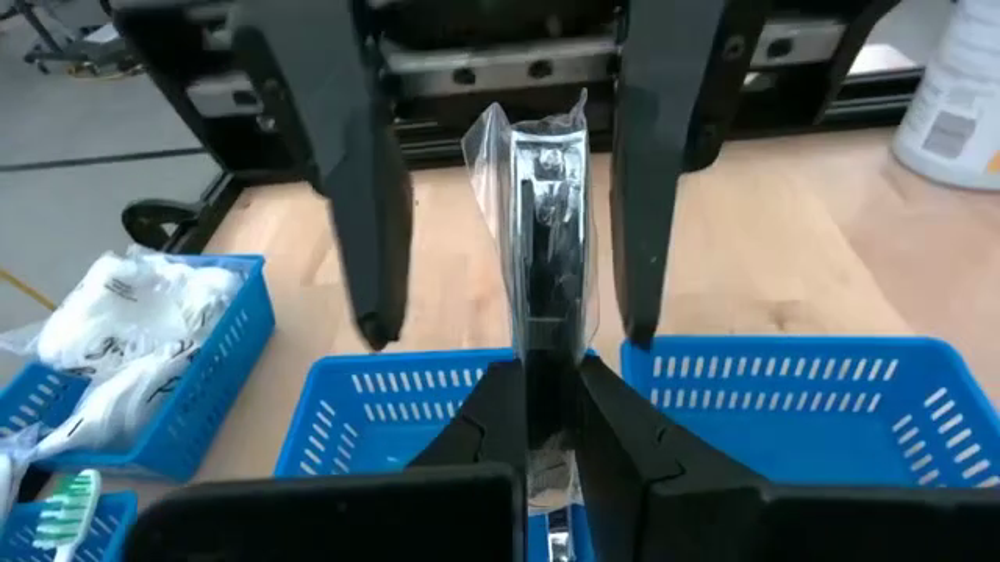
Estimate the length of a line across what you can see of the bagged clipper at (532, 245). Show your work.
Actual size: about 4.1 cm
Opposite edges: (524, 122), (540, 350)
Apparent size = sqrt((540 - 524)^2 + (350 - 122)^2) = 229 px
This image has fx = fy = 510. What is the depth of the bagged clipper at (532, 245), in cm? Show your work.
Distance from the camera = focal length * actual size / apparent size = 510 * 4.1 / 229 = 9.1 cm
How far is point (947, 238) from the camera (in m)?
0.357
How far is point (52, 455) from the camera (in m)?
0.244
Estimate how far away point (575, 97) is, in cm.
14.4
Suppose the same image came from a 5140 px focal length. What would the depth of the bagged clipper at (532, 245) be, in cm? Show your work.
Distance from the camera = focal length * actual size / apparent size = 5140 * 4.1 / 229 = 92.0 cm
